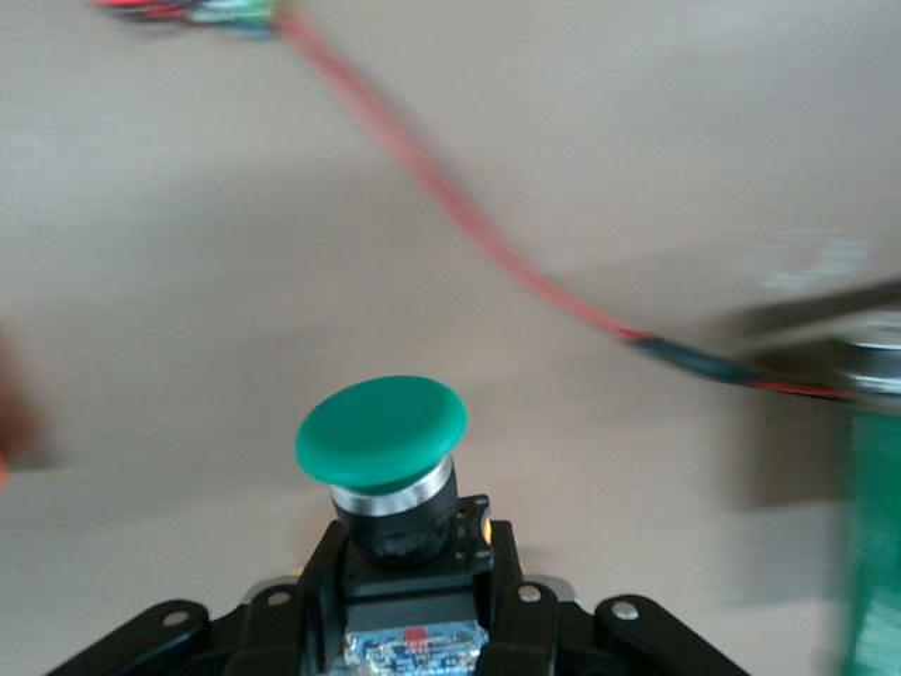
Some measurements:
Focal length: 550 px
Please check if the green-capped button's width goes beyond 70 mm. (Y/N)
N.
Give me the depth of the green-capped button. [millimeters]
Approx. 117 mm.
